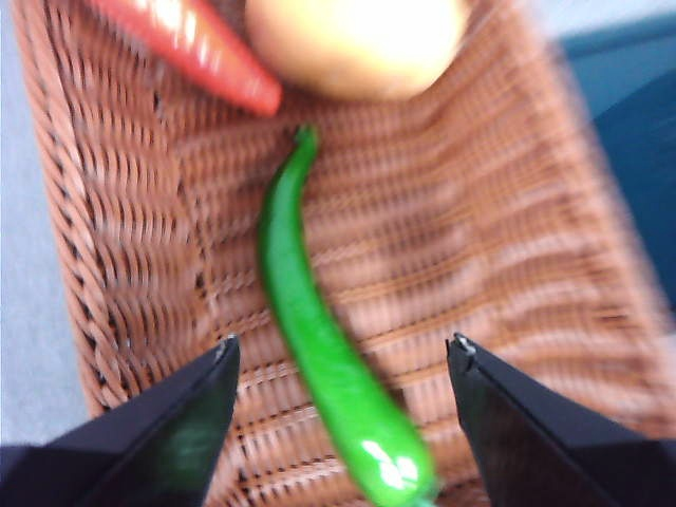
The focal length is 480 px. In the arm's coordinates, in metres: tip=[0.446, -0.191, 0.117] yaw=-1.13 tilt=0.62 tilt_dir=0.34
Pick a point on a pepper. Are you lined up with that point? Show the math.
Pepper: pixel (326, 349)
Where the gripper would land if lowered straight down: (335, 360)
Offset right in the image ~ -0.003 m
Offset up in the image ~ 0.005 m
Image right, in the arm's axes = (cos(yaw), sin(yaw)) = (cos(-1.13), sin(-1.13)) = (0.427, -0.904)
Image up, in the arm's axes = (-sin(yaw), cos(yaw)) = (0.904, 0.427)
Move = offset right * image right + offset up * image up = -0.003 * (0.427, -0.904) + 0.005 * (0.904, 0.427) = (0.003, 0.005) m
New position = tip + move = (0.446, -0.191) + (0.003, 0.005) = (0.449, -0.186) m
Length of the move = sqrt(0.003**2 + 0.005**2) = 0.006 m
Lined up (within 0.02 m)? 0.006 < 0.02, so yes
